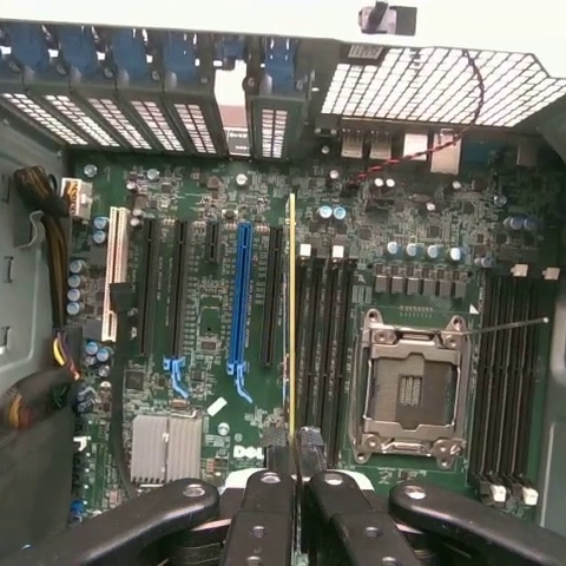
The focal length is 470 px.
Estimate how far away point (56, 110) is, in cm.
23.2
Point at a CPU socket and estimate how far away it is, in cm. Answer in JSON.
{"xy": [408, 394], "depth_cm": 30.6}
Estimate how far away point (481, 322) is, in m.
0.308
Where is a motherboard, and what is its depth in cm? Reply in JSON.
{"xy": [414, 258], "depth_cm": 30.6}
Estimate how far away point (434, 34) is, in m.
0.156
